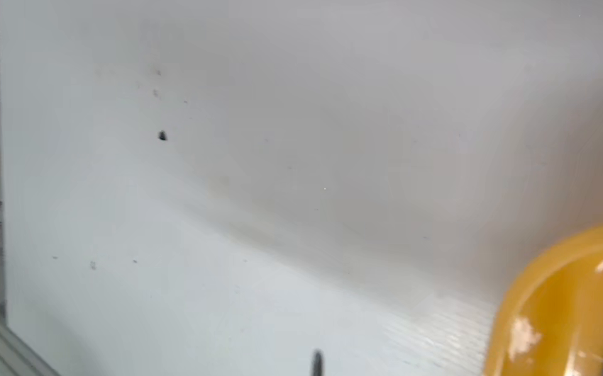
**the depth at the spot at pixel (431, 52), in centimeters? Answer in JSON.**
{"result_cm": 22.0}

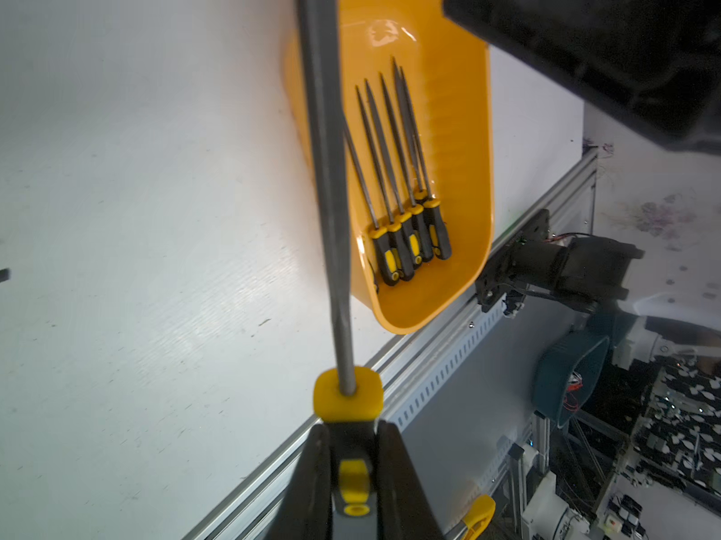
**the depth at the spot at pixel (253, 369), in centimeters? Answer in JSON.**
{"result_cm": 25.7}

